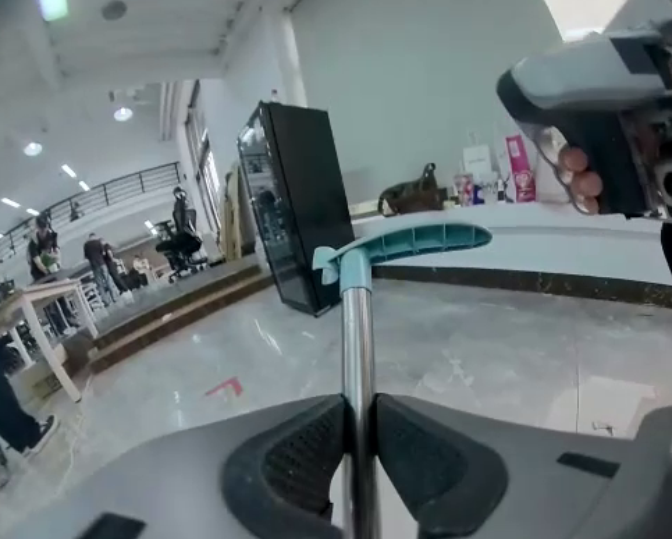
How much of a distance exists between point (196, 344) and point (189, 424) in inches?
27.51

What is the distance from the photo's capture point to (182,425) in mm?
517

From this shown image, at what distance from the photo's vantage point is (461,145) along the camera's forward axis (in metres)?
0.925

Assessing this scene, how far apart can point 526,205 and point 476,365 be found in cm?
67.7

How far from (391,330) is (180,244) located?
3.062 metres

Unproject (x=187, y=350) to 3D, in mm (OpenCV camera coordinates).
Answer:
(-893, 449, 1074)

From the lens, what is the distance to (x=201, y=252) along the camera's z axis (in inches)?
124.52

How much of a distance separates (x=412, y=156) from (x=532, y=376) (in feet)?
4.029

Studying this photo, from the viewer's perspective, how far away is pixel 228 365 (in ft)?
2.704

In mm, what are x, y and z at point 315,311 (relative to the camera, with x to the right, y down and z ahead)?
(-108, 210, 1051)

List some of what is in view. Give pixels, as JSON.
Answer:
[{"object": "shaft", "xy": [358, 401]}, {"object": "grip", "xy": [405, 243]}]

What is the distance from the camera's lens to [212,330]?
4.169 feet

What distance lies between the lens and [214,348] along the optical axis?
3.302ft

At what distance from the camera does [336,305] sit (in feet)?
3.743

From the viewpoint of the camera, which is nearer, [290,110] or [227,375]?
[227,375]

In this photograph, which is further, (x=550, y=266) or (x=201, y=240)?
(x=201, y=240)

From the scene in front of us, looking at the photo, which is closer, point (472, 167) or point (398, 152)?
point (472, 167)

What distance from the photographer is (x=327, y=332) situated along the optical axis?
0.890 m
